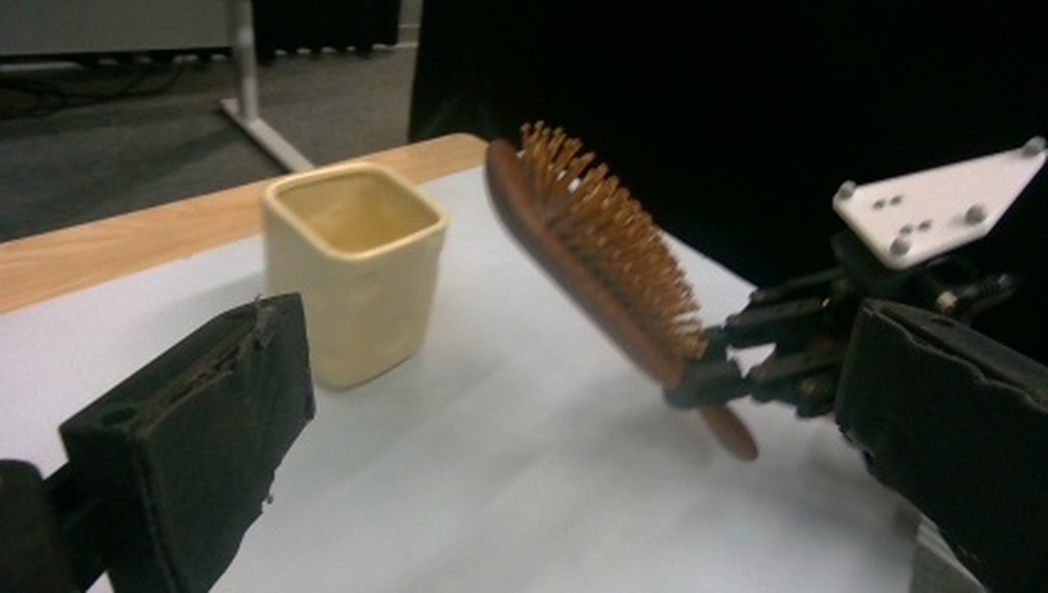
1. Looking from the camera, where would a wedge on the cup located at [354, 228] stop it from drifting sideways into the hairbrush located at [626, 285], left or right?
right
2. If a tool must reach the cup located at [354, 228] from the side facing the hairbrush located at [626, 285], is that left or right, from the camera's view?
right
3. Under the convention that brightness falls off with distance from the lens in a depth image, which object shows up more brightly, the cup located at [354, 228] or the hairbrush located at [626, 285]?
the hairbrush
